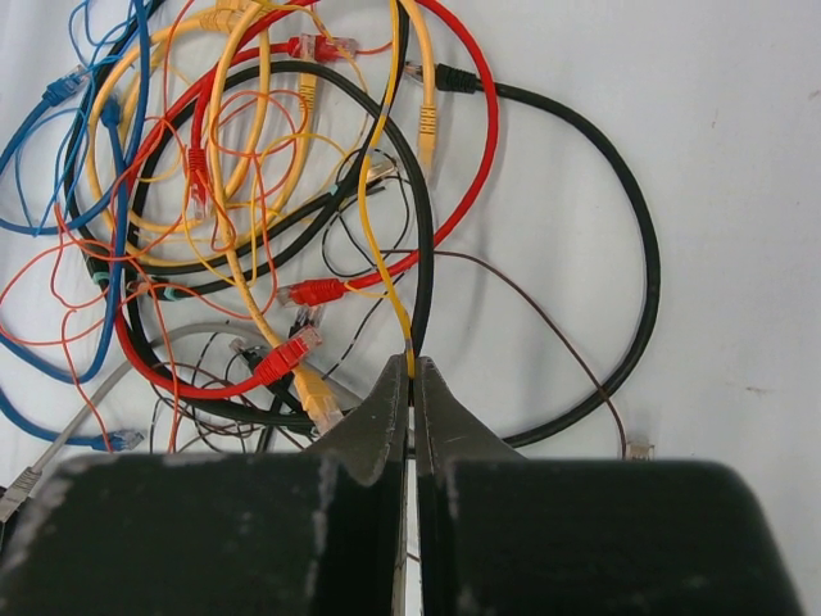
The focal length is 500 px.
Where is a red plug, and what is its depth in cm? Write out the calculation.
Location: (314, 48)
Endpoints: (287, 48), (357, 48)
Size in pixels = 357 - 287 = 70 px
Physical size ~ 4.4 cm
Distance = focal length * physical size / size in pixels = 500 * 4.4 / 70 = 31.4 cm
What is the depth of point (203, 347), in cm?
33.1
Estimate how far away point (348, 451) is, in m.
0.080
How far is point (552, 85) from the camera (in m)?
0.264
